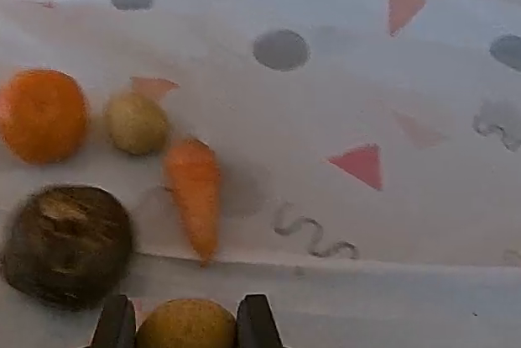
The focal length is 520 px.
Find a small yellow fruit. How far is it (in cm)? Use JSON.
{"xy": [137, 125], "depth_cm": 21.4}
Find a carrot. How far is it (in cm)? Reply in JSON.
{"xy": [188, 166], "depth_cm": 19.7}
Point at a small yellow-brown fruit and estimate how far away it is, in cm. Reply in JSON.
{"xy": [188, 338], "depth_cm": 11.5}
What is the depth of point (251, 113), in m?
0.239
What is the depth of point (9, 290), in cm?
17.8
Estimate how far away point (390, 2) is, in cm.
26.6
